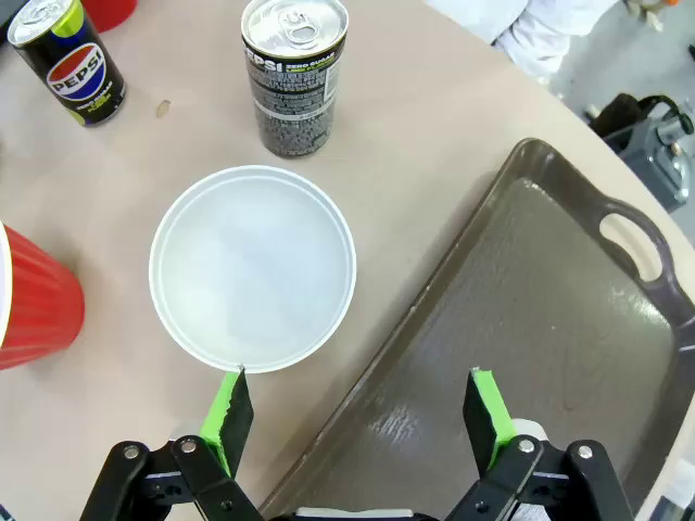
The distance between the lens and the spot at pixel column 281, row 176 is 0.212 meters.
The range from the camera to the spot at pixel column 79, row 405 is 0.218 meters.
The spot at pixel column 604, row 292 sits 0.273 meters from the camera.
